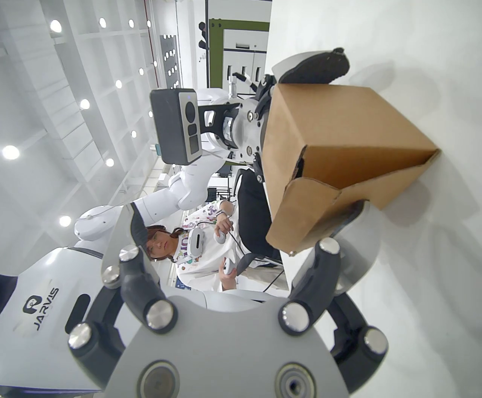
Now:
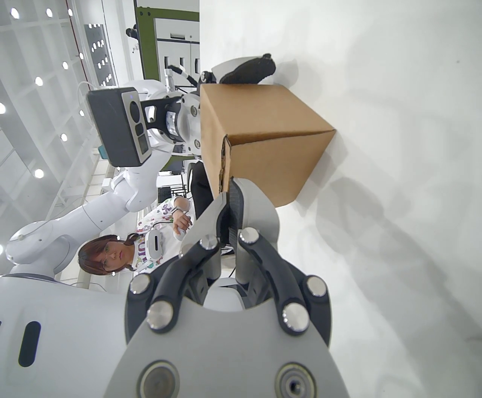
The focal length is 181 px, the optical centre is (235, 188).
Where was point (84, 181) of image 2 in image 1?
[145, 174]
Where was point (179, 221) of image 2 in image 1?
[221, 223]
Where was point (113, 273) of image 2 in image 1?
[155, 260]
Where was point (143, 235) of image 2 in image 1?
[187, 231]
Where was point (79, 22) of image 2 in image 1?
[155, 32]
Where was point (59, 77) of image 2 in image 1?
[135, 81]
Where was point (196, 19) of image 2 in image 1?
[266, 29]
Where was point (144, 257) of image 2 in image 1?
[185, 252]
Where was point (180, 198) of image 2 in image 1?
[225, 202]
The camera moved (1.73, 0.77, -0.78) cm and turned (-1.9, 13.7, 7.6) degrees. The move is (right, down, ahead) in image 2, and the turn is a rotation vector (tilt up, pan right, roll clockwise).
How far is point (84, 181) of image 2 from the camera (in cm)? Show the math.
In image 1: (145, 174)
Lens distortion: too large to triangulate
Estimated depth: about 525.5 cm
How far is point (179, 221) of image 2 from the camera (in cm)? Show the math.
In image 1: (221, 223)
Lens distortion: small
Without the rotation = (221, 223) rotated by (1.9, -13.7, -7.6) degrees = (181, 223)
Shift in x = 181 - 179 = 2 px, too small to triangulate
Estimated depth: about 89.6 cm
